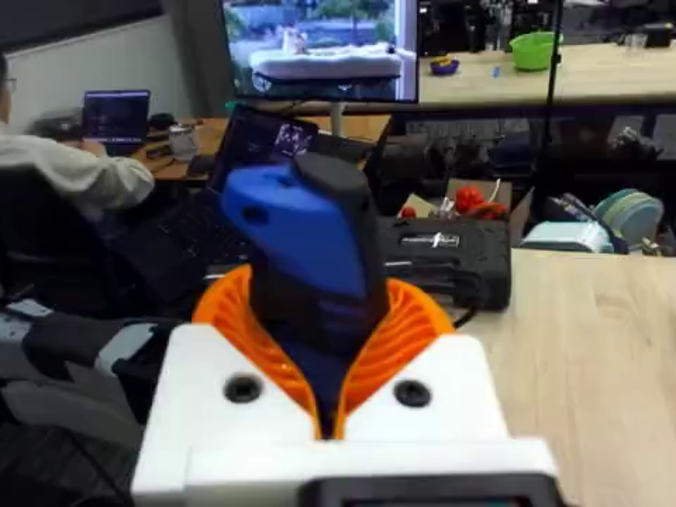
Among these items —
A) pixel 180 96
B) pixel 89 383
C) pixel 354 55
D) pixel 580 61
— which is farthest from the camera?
pixel 180 96

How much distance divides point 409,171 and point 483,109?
72.1 cm

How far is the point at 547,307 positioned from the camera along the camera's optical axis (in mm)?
726

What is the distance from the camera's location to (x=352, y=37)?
1381 millimetres

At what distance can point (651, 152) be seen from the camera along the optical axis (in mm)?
2182

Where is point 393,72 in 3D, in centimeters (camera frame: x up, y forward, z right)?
(48.9, 139.1, 14.8)

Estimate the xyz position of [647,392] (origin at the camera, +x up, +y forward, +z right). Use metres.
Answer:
(-0.154, 0.594, 0.343)

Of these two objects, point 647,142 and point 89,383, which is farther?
point 647,142

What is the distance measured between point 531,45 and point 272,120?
1551 mm

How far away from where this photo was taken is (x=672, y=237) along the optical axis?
6.673 feet

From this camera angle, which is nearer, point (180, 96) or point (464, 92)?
point (464, 92)

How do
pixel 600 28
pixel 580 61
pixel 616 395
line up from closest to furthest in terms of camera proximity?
pixel 616 395
pixel 580 61
pixel 600 28

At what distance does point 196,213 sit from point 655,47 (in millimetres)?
2204

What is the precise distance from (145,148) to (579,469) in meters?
1.698

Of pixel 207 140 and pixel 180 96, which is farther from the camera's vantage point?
pixel 180 96

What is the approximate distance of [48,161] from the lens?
4.445 feet

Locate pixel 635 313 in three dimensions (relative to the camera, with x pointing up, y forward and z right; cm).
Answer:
(-8.0, 70.9, 39.5)

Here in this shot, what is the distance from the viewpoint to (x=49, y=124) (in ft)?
7.194

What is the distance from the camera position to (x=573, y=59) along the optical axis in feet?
7.213

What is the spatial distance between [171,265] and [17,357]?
0.536 m

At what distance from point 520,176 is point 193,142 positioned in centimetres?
146.6

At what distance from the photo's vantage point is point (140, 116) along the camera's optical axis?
6.073ft

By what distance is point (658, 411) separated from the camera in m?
0.568
